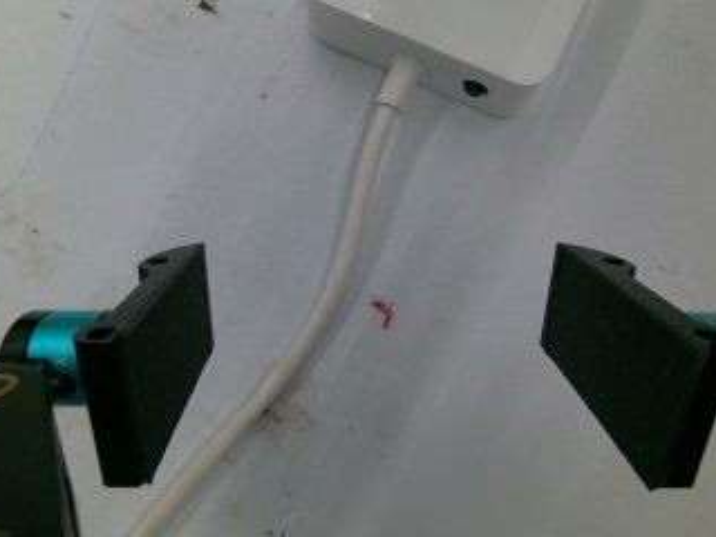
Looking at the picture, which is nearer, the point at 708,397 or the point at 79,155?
the point at 708,397

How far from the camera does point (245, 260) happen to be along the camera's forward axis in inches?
7.20

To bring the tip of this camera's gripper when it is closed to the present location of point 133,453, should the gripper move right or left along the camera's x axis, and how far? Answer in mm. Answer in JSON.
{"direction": "left", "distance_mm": 39}

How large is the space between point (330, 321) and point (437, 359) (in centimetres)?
4.2

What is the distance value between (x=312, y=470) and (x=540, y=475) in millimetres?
83

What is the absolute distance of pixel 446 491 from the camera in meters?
0.179

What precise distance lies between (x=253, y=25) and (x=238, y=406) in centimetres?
14.6

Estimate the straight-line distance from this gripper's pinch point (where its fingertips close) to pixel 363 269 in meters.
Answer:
0.068

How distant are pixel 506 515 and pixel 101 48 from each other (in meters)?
0.236

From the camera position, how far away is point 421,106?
182 mm

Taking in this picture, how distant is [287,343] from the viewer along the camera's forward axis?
0.596ft

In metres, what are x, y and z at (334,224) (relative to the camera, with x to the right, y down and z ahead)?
(-0.009, -0.016, 0.182)

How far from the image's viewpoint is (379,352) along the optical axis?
18.0cm

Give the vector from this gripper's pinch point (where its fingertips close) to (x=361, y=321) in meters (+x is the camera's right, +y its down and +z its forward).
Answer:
(-0.003, 0.012, 0.067)

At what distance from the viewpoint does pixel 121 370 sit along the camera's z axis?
69 millimetres

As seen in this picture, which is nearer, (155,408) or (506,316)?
(155,408)

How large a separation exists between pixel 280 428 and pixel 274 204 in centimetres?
8.4

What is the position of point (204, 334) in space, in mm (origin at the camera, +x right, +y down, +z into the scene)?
(-34, 15, 107)

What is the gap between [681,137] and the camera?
17.9 centimetres

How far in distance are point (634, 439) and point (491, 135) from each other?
12.5cm

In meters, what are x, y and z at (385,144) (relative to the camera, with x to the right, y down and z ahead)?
(0.009, -0.043, 0.170)

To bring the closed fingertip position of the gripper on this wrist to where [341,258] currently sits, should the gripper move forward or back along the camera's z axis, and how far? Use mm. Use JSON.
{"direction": "forward", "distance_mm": 62}

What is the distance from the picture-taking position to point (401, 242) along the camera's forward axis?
181 millimetres

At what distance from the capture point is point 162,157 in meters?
0.185
